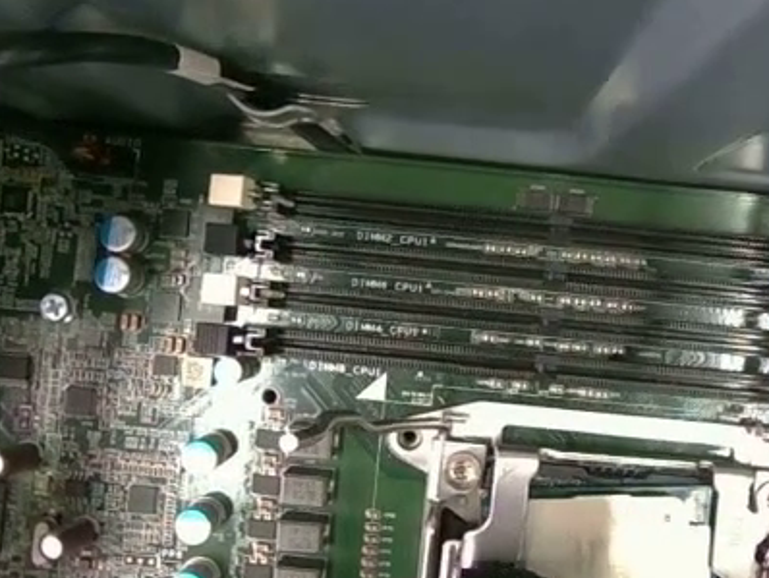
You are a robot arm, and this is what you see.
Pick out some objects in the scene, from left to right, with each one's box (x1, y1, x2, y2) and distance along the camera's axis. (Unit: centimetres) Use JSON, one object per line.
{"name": "cylindrical capacitor", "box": [39, 516, 99, 563], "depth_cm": 16.5}
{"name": "cylindrical capacitor", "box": [93, 255, 147, 298], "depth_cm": 16.5}
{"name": "cylindrical capacitor", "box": [97, 215, 149, 255], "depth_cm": 16.4}
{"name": "cylindrical capacitor", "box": [174, 493, 232, 545], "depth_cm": 16.5}
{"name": "cylindrical capacitor", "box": [180, 429, 238, 476], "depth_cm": 16.6}
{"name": "cylindrical capacitor", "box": [213, 356, 249, 387], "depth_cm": 16.6}

